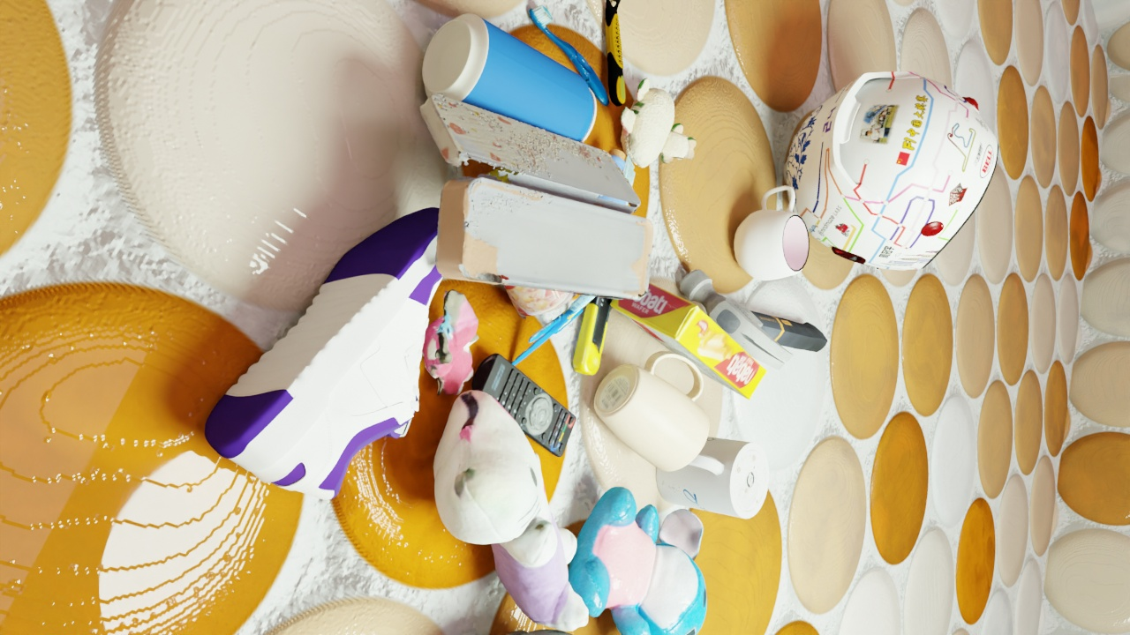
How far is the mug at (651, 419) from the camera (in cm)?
84.1
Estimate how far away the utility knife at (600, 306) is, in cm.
83.2
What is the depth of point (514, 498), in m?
0.65
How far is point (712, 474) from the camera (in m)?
0.86
